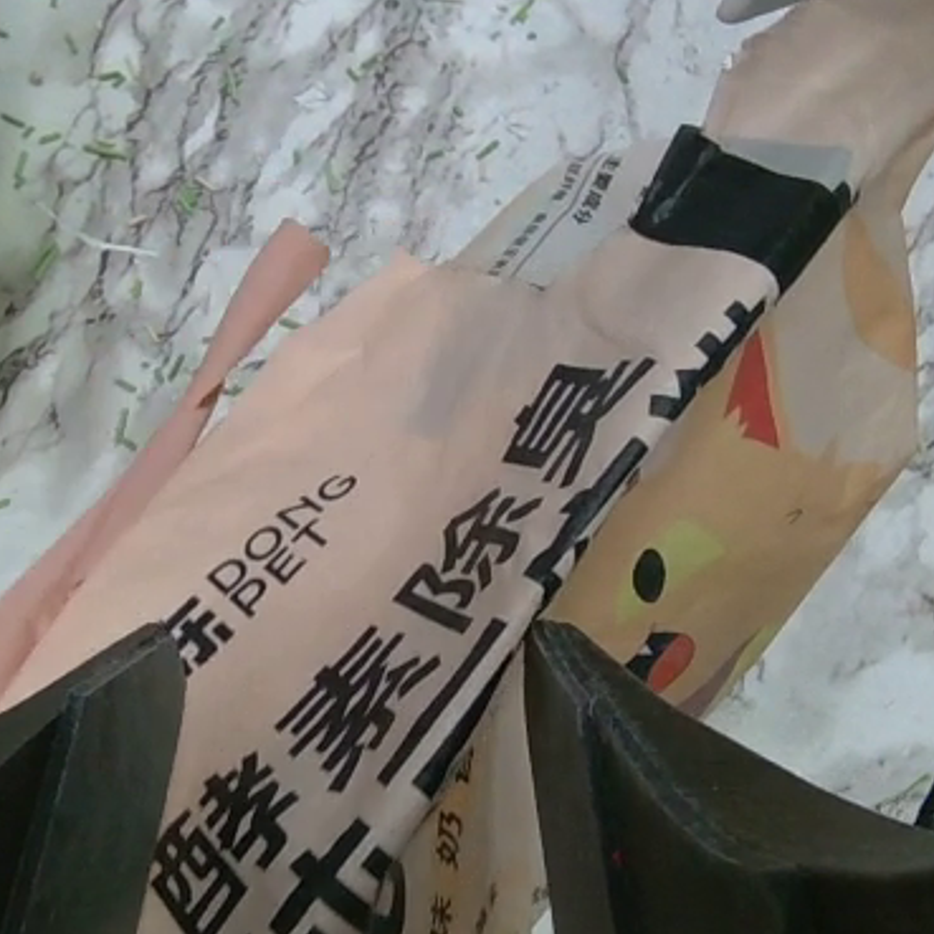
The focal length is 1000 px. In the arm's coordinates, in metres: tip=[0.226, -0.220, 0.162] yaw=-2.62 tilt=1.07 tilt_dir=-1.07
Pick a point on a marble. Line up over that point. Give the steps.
Marble: pixel (213, 72)
Going straight down, the gripper lands at: (351, 645)
Offset right in the picture ≈ -0.044 m
Offset up in the picture ≈ 0.192 m
Picture right, in the arm's axes = (cos(yaw), sin(yaw)) = (cos(-2.62), sin(-2.62)) = (-0.867, -0.498)
Picture up, in the arm's axes = (-sin(yaw), cos(yaw)) = (0.498, -0.867)
Move = offset right * picture right + offset up * picture up = -0.044 * (-0.867, -0.498) + 0.192 * (0.498, -0.867) = (0.134, -0.145) m
Goal = tip + move = (0.226, -0.220) + (0.134, -0.145) = (0.360, -0.365) m
Length of the move = sqrt(0.134^2 + (-0.145)^2) = 0.197 m
Lined up before the move (within 0.02 m)? 0.197 >= 0.02, so no
